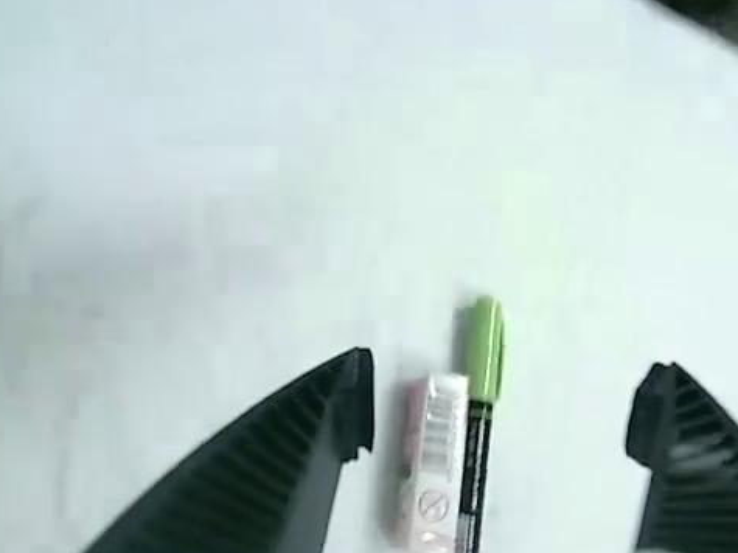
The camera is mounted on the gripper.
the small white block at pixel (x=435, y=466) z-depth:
24.4 cm
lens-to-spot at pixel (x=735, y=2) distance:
145.1 cm
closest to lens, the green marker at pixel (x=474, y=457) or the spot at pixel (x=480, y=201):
the green marker at pixel (x=474, y=457)
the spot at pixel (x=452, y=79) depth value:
32.5 cm
